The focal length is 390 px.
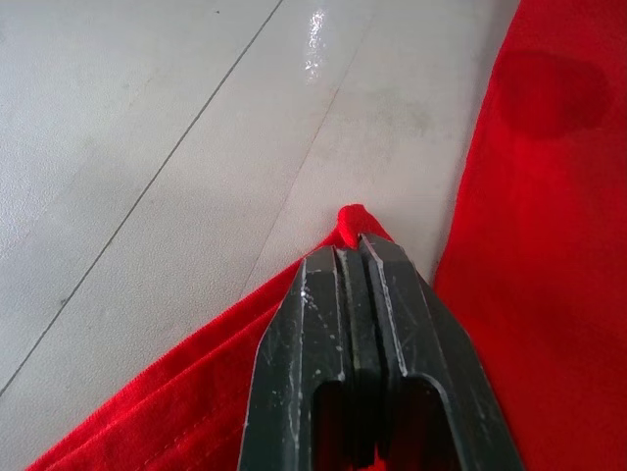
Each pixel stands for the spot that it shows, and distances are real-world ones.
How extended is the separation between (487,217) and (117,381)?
0.363 ft

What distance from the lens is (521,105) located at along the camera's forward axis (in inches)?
5.62

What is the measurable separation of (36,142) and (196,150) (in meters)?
0.052

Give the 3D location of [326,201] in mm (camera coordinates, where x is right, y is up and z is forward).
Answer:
(4, 10, 120)

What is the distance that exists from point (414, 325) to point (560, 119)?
0.123 m

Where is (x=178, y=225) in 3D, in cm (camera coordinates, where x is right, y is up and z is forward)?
(-3.9, 0.3, 11.3)

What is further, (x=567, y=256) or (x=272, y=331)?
(x=567, y=256)

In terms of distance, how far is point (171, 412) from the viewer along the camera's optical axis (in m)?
0.076

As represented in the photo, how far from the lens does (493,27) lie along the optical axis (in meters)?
0.169

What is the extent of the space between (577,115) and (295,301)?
13.8 cm

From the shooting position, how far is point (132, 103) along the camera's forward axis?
0.136 metres

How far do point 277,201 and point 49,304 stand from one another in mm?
67

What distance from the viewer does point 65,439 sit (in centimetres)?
7.9

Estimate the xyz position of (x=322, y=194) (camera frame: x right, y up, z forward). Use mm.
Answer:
(3, 12, 121)

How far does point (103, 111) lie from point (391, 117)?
102mm

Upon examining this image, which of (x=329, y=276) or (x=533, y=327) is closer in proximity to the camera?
(x=329, y=276)

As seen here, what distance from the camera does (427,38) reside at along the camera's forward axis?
0.540ft

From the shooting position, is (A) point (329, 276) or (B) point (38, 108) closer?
(A) point (329, 276)

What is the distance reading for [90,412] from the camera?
84 millimetres

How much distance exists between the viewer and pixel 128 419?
0.077 m

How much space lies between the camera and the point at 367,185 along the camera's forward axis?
12.4 cm
